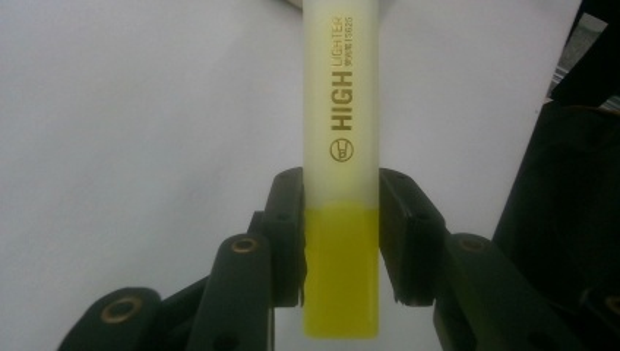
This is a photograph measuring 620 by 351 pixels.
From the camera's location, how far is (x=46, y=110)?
176 millimetres

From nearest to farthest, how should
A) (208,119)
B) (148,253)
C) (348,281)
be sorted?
(348,281)
(148,253)
(208,119)

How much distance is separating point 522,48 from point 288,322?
0.866 ft

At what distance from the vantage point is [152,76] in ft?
0.633

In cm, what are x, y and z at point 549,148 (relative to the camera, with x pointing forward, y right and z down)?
(29.9, 22.7, -2.6)

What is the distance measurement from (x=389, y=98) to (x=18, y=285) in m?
0.223

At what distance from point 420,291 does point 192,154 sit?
0.144 meters

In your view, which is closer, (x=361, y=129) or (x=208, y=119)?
(x=361, y=129)

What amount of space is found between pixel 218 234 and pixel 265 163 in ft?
0.155

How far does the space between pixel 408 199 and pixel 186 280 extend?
0.398 feet

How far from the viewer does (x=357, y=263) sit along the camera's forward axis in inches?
3.56

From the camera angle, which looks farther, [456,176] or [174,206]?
[456,176]

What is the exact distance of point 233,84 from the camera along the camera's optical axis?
7.84 inches

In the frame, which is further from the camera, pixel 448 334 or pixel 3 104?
pixel 3 104

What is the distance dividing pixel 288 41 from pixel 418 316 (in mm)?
188

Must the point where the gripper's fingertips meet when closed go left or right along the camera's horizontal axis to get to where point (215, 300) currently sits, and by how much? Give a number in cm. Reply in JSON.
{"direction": "left", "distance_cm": 2.6}

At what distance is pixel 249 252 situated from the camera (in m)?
0.068

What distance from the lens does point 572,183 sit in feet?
0.897

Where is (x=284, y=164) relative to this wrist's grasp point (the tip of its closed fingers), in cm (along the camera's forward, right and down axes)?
(7.1, -2.5, -1.4)

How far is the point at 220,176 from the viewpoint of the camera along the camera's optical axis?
0.176 metres

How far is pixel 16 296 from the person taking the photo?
14.3 cm

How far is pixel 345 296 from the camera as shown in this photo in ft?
0.299

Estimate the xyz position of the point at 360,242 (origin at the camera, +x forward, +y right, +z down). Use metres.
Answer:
(0.089, 0.014, 0.019)

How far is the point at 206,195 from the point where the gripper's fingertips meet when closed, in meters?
0.088

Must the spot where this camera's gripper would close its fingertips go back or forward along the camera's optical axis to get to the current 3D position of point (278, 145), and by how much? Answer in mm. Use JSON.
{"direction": "forward", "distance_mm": 75}

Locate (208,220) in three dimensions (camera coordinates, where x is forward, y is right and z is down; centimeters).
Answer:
(16.7, -5.4, 2.3)

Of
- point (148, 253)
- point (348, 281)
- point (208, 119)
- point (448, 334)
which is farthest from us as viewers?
point (208, 119)
